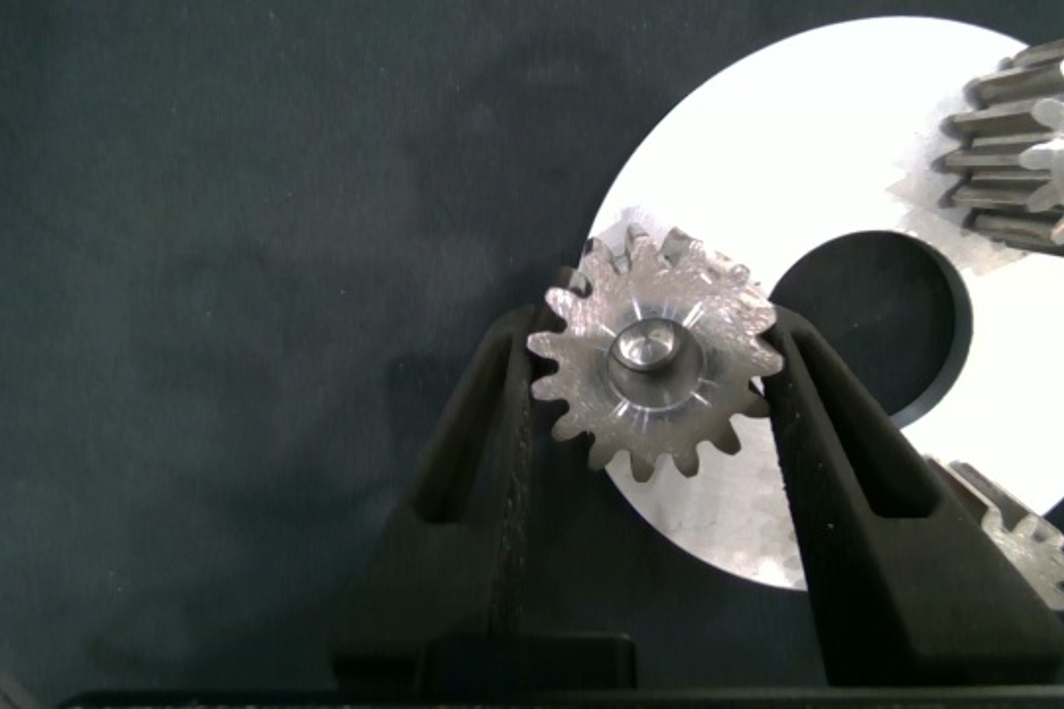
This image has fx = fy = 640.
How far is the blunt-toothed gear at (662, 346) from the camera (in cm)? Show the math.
Physical span ~ 3.6 cm
Edge pixels: (592, 434), (731, 262)
Apparent span = sqrt((731 - 592)**2 + (434 - 262)**2) = 221 px
Distance from the camera = focal length * physical span / apparent span = 640 * 3.6 / 221 = 10.4 cm
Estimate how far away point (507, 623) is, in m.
0.075
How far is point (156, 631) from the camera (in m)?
0.185
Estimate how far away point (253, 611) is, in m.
0.182
